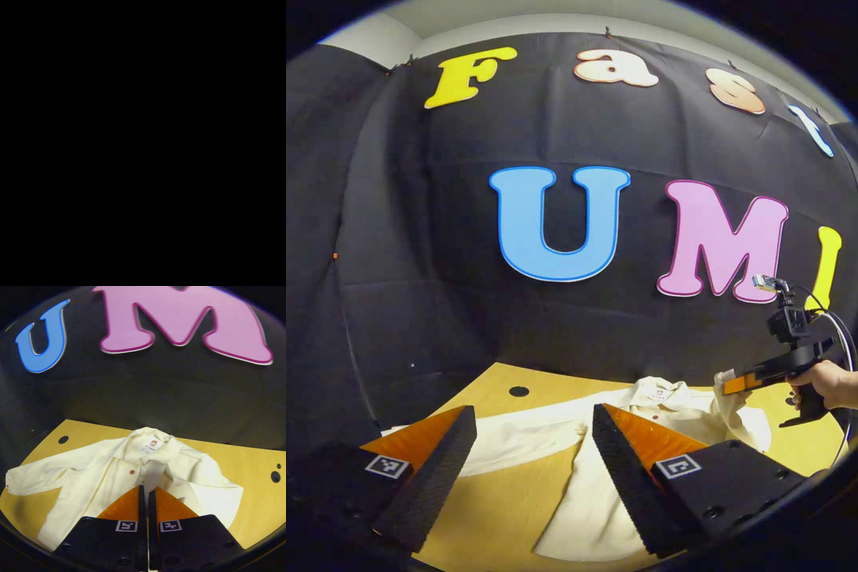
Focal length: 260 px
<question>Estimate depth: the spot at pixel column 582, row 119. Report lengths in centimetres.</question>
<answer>Around 50.0 cm</answer>
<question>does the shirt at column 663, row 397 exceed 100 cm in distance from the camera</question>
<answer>No</answer>
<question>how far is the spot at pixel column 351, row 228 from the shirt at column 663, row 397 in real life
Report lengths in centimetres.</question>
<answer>Around 97.7 cm</answer>
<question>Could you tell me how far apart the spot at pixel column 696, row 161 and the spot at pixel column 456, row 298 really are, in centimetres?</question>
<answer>Around 76.8 cm</answer>
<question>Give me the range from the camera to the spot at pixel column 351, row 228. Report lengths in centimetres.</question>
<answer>Around 47.4 cm</answer>
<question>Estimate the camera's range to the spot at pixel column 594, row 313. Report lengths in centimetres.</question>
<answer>Around 62.1 cm</answer>
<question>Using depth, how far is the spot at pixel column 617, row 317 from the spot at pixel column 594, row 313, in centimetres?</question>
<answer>Around 5.8 cm</answer>
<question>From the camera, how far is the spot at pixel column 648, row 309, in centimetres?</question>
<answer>Around 59.3 cm</answer>
